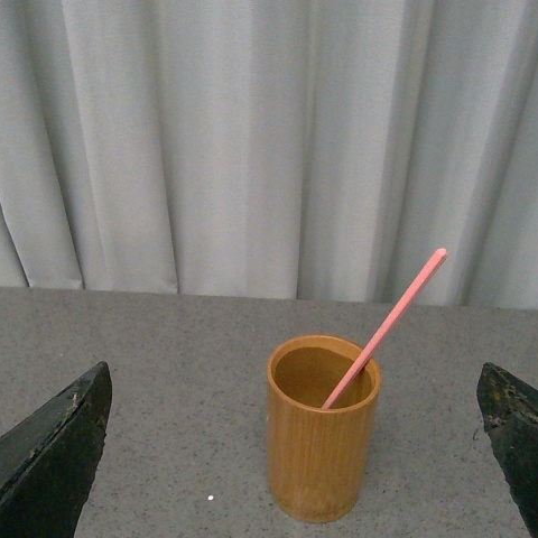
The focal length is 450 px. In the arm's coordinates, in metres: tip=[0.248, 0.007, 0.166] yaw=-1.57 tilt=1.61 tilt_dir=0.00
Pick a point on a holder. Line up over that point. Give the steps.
Holder: pixel (323, 439)
Going straight down, the gripper lands: below the image
Offset right in the image ≈ 0.038 m
Offset up in the image ≈ 0.140 m
Image right, in the arm's axes = (cos(yaw), sin(yaw)) = (cos(-1.57), sin(-1.57)) = (0.001, -1.000)
Image up, in the arm's axes = (-sin(yaw), cos(yaw)) = (1.000, 0.001)
Move = offset right · image right + offset up · image up = 0.038 · (0.001, -1.000) + 0.140 · (1.000, 0.001) = (0.140, -0.038) m
Goal = tip + move = (0.248, 0.007) + (0.140, -0.038) = (0.388, -0.031) m
Length of the move = √(0.140² + (-0.038)²) = 0.145 m
Lined up before moving (within 0.02 m)? 0.145 ≥ 0.02, so no
